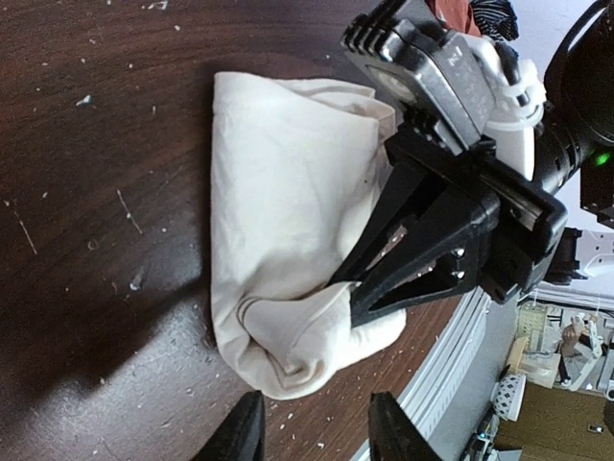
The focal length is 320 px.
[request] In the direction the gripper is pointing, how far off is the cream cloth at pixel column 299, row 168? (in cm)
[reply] 8.1 cm
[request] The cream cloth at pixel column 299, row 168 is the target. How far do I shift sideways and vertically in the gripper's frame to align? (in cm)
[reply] 1.0 cm left / 5.5 cm up
